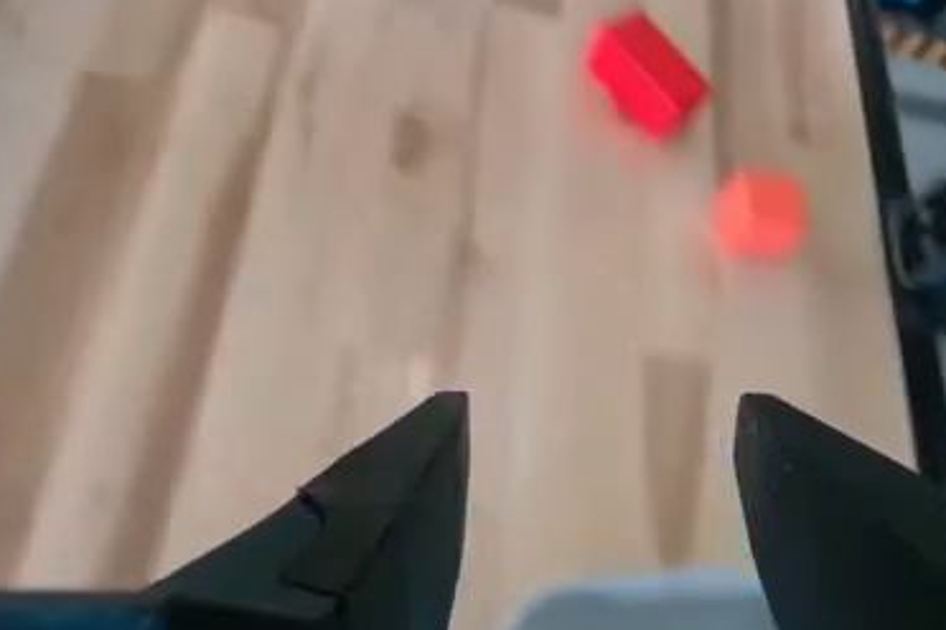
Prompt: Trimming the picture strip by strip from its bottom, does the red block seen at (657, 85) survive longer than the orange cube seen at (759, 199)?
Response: yes

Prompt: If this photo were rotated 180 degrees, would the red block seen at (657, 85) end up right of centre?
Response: no

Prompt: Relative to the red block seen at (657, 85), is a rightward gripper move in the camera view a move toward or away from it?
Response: toward

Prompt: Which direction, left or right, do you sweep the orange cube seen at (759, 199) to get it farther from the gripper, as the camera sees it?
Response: right

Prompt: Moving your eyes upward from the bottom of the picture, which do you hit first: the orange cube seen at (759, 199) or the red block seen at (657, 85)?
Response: the orange cube

